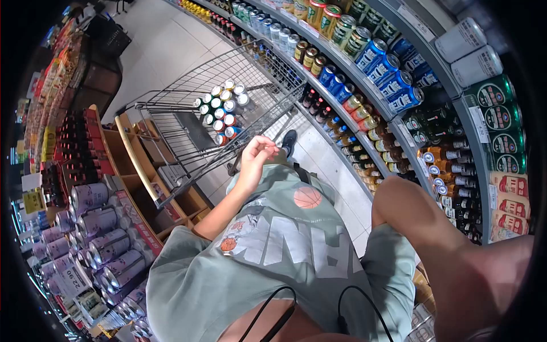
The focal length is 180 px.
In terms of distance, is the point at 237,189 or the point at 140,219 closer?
the point at 237,189

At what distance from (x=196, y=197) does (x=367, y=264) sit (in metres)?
1.477

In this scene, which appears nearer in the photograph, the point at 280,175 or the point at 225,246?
the point at 225,246

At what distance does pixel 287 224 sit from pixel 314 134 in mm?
1238

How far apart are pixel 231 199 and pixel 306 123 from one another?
1214 millimetres

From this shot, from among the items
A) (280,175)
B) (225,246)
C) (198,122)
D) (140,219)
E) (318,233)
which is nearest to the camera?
(225,246)

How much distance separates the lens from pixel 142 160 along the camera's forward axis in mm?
993

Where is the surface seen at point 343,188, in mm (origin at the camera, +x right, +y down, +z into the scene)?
(602, 99, 1444)

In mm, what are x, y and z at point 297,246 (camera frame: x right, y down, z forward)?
(35, 108, 257)

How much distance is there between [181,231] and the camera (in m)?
0.329

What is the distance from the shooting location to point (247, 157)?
1.197 feet

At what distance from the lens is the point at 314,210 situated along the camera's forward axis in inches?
14.58

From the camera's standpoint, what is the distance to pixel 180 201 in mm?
1325

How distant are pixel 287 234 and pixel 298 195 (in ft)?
0.440

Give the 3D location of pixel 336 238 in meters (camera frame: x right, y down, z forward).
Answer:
(0.108, 0.108, 0.278)

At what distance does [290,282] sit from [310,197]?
0.230 meters

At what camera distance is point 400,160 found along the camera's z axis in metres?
0.694

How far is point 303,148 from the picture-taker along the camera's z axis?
1.431 metres

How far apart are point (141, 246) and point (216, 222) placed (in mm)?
585

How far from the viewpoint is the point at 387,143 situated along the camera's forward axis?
736 millimetres

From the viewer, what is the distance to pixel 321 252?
0.256 metres

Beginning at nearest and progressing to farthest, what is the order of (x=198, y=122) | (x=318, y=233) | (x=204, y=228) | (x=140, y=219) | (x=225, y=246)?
(x=225, y=246), (x=318, y=233), (x=204, y=228), (x=140, y=219), (x=198, y=122)

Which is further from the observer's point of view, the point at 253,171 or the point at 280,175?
the point at 280,175
